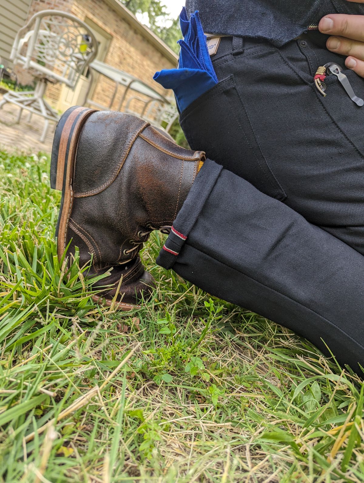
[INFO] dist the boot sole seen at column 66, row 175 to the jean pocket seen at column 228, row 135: 24 centimeters
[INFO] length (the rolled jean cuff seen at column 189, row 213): 16 centimeters
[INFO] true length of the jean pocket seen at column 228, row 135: 20 centimeters
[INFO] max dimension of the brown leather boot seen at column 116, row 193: 28 centimeters
